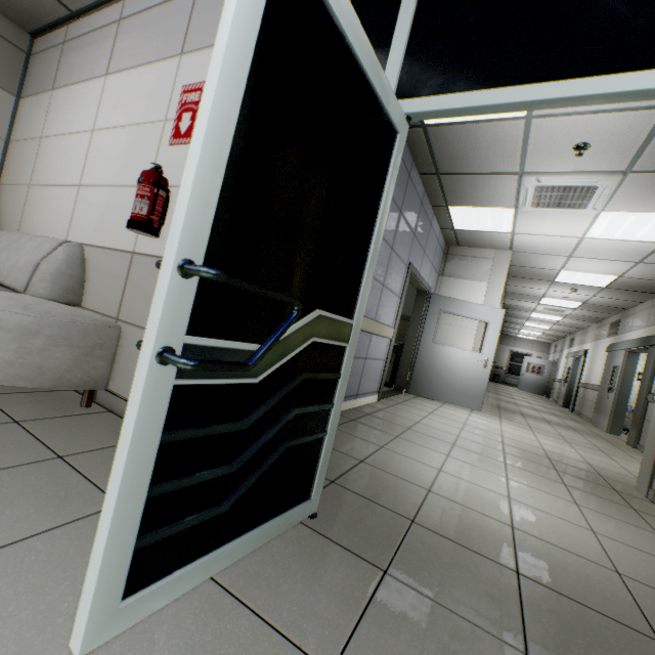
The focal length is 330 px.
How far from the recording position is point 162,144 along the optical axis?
94.3 inches

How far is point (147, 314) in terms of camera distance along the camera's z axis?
2.25 meters

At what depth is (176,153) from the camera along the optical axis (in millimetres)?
2309

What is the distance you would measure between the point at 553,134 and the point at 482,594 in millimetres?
3899

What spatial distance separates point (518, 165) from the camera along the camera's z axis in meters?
3.85

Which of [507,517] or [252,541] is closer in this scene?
[252,541]

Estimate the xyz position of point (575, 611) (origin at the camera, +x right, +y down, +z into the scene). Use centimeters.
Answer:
(103, 118, 136)

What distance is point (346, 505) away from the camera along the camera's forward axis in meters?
1.77

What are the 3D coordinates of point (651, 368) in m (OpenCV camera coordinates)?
(6.50, 0.83, 6.57)

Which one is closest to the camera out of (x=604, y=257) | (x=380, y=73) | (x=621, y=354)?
(x=380, y=73)

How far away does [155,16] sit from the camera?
8.63ft

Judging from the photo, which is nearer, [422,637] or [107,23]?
[422,637]

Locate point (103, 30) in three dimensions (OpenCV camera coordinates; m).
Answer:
(-2.04, -2.71, 2.99)

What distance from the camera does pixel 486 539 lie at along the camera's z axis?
175 cm

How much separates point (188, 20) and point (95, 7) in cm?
149

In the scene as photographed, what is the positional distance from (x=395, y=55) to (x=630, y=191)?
3924 mm

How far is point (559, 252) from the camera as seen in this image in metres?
6.10

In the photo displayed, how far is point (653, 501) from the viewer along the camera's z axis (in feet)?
10.3

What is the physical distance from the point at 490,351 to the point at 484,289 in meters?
1.33

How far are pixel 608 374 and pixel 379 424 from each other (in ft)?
29.0

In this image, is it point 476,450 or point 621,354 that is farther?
point 621,354

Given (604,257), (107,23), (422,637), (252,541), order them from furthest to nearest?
(604,257), (107,23), (252,541), (422,637)

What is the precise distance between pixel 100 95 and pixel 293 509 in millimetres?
3678
